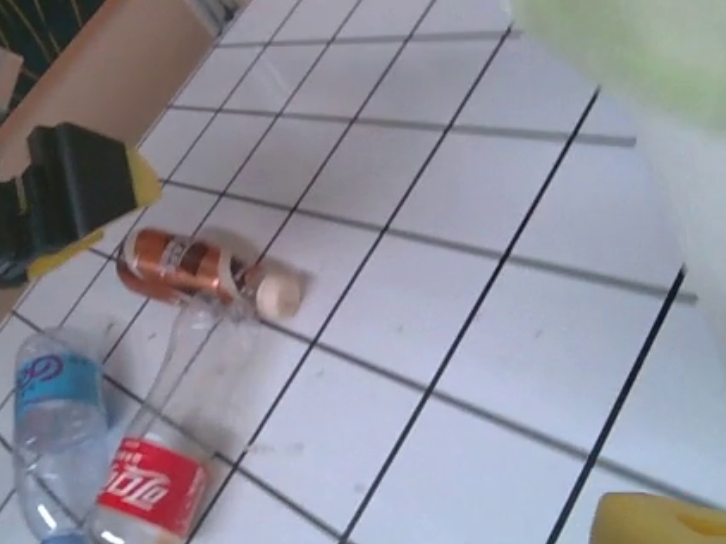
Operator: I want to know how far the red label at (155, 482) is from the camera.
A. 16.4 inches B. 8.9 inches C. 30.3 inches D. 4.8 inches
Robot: A
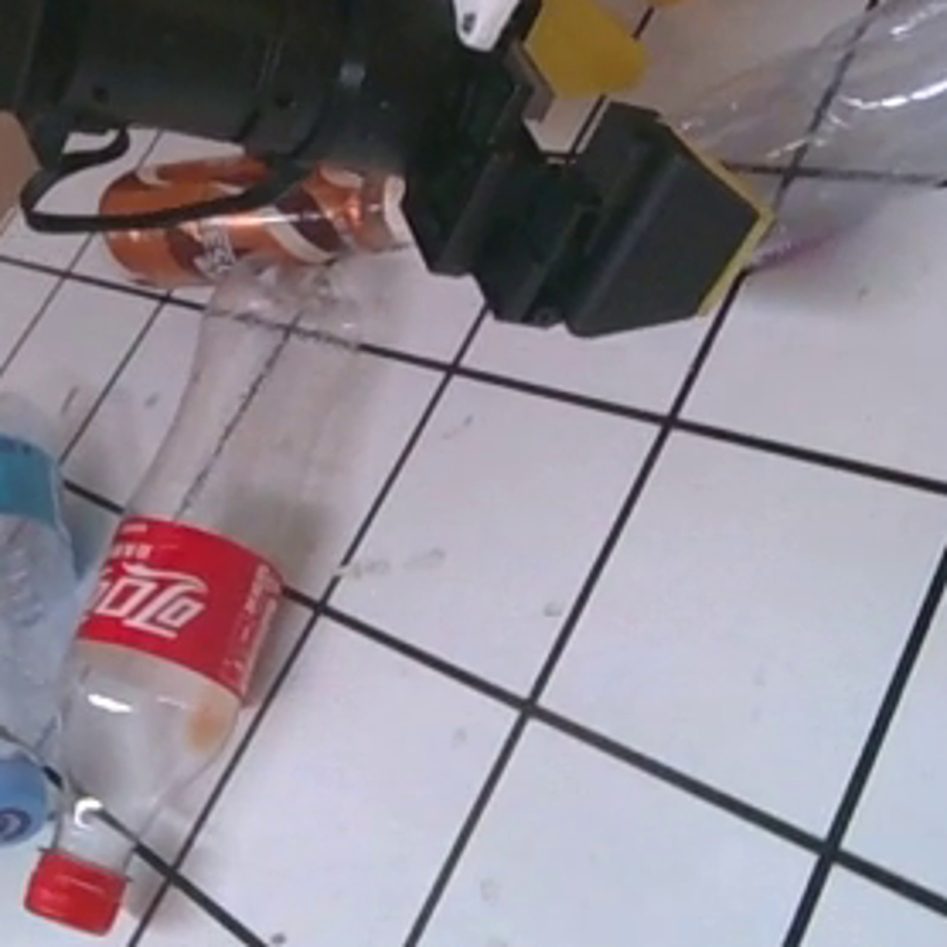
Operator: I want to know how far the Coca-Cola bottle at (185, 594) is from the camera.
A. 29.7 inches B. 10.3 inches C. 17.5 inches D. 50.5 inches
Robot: C
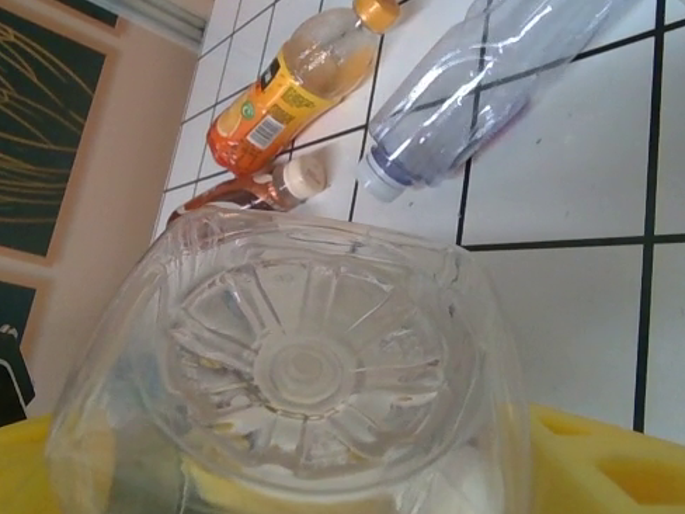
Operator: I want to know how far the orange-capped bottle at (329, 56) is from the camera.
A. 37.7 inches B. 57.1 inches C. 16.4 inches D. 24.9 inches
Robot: C
